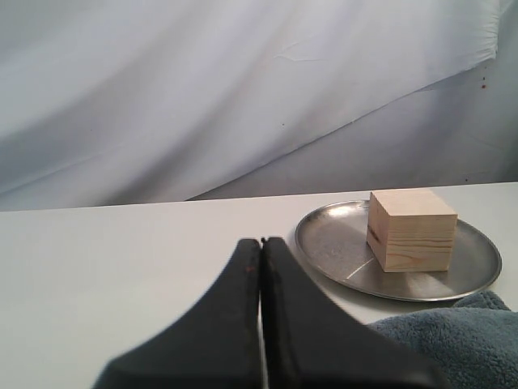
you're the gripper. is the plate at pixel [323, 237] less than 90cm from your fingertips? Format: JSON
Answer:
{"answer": true}
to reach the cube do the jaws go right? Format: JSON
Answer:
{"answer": true}
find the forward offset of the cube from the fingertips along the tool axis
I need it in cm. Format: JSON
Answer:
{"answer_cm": 23.0}
